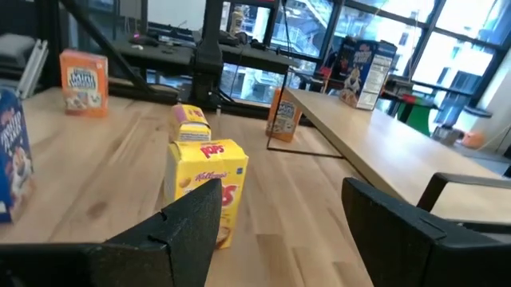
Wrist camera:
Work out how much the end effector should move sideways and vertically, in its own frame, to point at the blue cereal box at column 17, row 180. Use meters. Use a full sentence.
In the gripper's own frame, pointing the fingers straight at the blue cereal box at column 17, row 180 calls for a shift of 0.270 m left and 0.077 m down.
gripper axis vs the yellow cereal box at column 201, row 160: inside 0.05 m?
no
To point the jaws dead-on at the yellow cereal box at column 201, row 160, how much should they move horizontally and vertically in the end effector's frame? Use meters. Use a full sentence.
To line the gripper up with the yellow cereal box at column 201, row 160 in its own frame, it should move 0.065 m left and 0.043 m down.
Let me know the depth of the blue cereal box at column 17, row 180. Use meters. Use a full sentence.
From the lens, the blue cereal box at column 17, row 180 is about 0.273 m away.
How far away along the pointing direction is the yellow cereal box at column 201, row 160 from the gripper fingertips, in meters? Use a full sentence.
In the pointing direction, the distance still to close between the jaws and the yellow cereal box at column 201, row 160 is 0.123 m.
